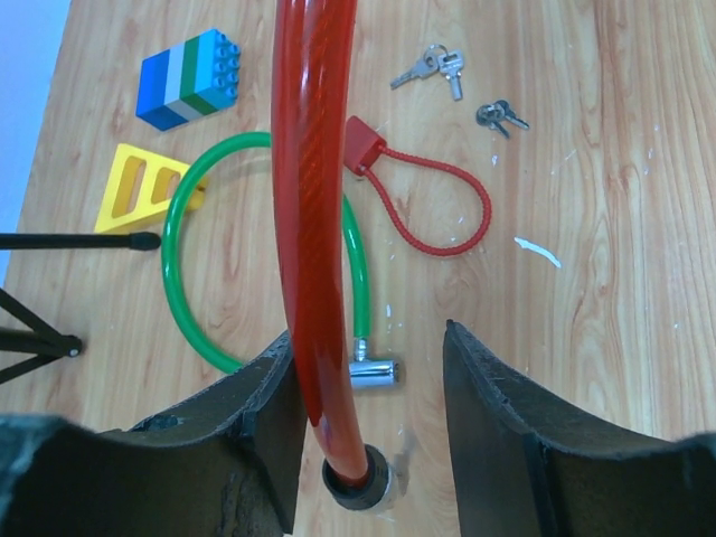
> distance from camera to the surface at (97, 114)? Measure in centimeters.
56.7 cm.
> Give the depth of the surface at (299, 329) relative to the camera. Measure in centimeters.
9.9 cm.
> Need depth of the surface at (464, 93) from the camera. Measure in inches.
13.6 in.
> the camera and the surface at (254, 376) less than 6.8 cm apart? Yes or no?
No.
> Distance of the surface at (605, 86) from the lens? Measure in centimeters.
29.9 cm.
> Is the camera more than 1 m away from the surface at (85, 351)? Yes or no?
No.
